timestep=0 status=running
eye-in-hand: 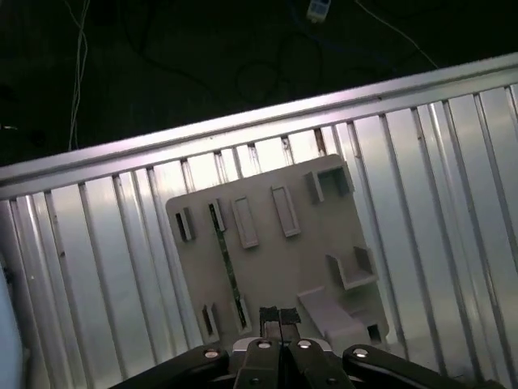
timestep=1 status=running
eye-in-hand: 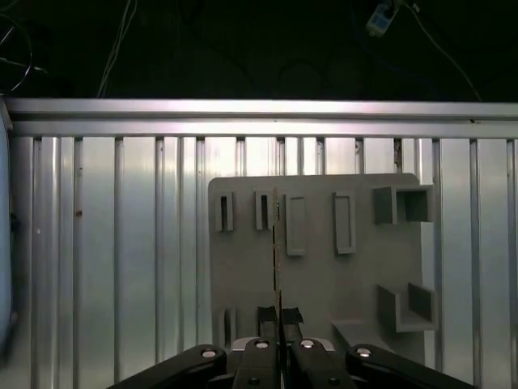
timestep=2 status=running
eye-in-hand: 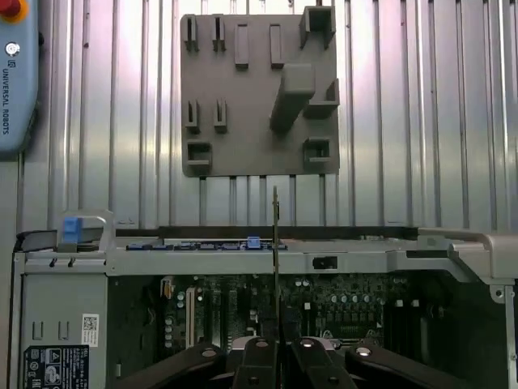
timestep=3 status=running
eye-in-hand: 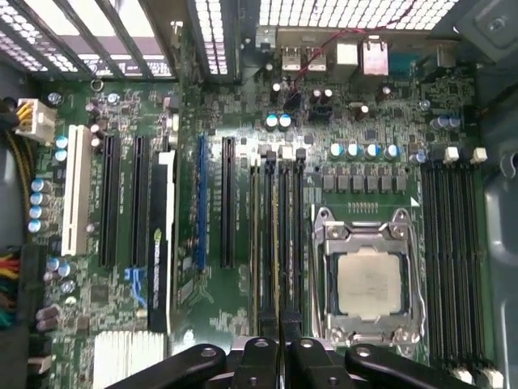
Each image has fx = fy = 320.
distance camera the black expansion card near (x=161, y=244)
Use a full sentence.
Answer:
The estimated depth of the black expansion card near (x=161, y=244) from the camera is 6.0in.
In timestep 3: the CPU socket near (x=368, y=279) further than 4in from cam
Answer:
Yes.
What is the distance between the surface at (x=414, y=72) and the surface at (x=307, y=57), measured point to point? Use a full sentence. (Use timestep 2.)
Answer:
The distance from the surface at (x=414, y=72) to the surface at (x=307, y=57) is 6.0in.
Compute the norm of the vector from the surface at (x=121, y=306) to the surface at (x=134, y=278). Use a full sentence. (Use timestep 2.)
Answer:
As the crow flies, the surface at (x=121, y=306) to the surface at (x=134, y=278) is 1.3in.
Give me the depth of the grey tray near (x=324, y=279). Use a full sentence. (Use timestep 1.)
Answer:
The grey tray near (x=324, y=279) appears at a camera distance of 12.2in.
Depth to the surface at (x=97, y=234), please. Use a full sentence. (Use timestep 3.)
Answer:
The distance from the camera to the surface at (x=97, y=234) is 8.6in.
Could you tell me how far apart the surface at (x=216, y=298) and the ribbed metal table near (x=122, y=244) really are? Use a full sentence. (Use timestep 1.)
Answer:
Taking depth into account, the surface at (x=216, y=298) and the ribbed metal table near (x=122, y=244) are 4.2in apart.
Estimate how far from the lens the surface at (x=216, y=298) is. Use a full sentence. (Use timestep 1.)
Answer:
The scene depth at the surface at (x=216, y=298) is 12.0in.
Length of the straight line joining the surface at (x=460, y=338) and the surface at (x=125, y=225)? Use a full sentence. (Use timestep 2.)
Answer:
The 3D distance between the surface at (x=460, y=338) and the surface at (x=125, y=225) comes to 16.0in.
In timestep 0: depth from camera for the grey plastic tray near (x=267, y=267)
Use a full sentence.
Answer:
The grey plastic tray near (x=267, y=267) has a depth from the camera of 14.1in.
